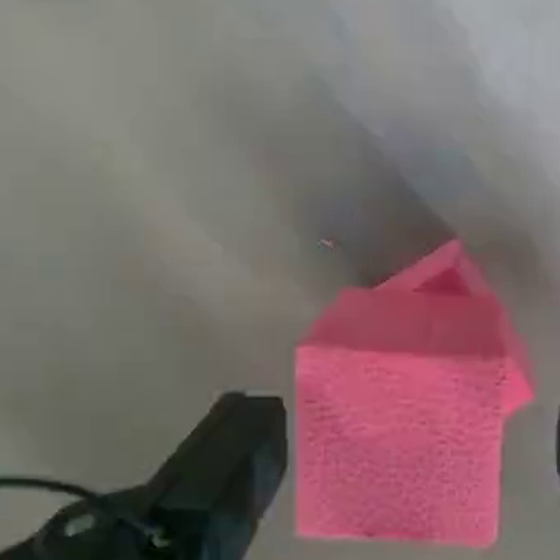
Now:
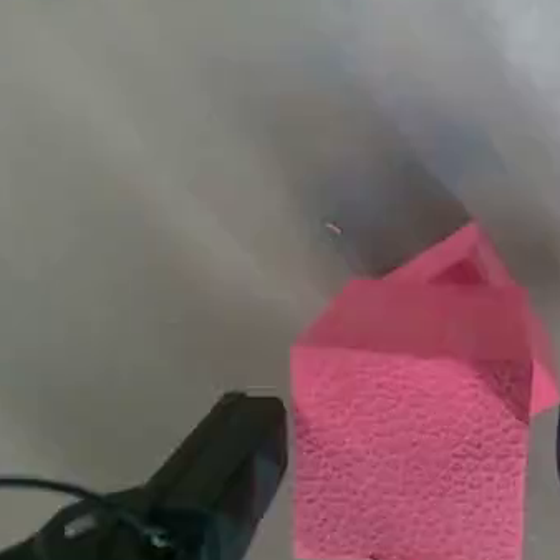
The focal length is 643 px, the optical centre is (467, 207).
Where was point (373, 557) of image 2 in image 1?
[368, 534]
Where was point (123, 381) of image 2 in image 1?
[122, 388]
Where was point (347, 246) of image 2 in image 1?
[336, 257]
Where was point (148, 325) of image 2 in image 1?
[147, 334]
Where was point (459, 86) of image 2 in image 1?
[440, 110]
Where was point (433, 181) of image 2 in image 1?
[416, 197]
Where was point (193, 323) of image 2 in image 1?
[189, 332]
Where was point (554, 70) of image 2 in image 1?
[527, 95]
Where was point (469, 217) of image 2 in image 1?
[451, 232]
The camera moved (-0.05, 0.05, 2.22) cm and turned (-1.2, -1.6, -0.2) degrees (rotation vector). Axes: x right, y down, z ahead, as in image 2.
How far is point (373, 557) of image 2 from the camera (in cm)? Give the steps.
Same point in image 1: (368, 534)
Lens distortion: small
Without the rotation = (368, 534) rotated by (1.2, 1.6, 0.2) degrees = (386, 516)
Parallax in y = 516 − 557 = -41 px
Pixels from centre = 516 − 207 = 309 px
Depth = (focal length × move down − pixels from centre × move ahead) / parallax = (643 × 0.05 − 309 × 2.22) / (-41) = (32.15 − 685.98) / (-41) = -653.83 / (-41) = 15.9 cm
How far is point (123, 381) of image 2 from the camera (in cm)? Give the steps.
Same point in image 1: (122, 388)
Lens distortion: small
Without the rotation = (122, 388) rotated by (1.2, 1.6, 0.2) degrees = (146, 370)
Parallax in x = 146 − 123 = 23 px
Pixels from centre = 146 − 467 = -321 px
Depth = (focal length × move right − pixels from centre × move ahead) / parallax = (643 × (-0.05) − (-321) × 2.22) / 23 = (-32.15 − (-712.62)) / 23 = 680.47 / 23 = 29.6 cm
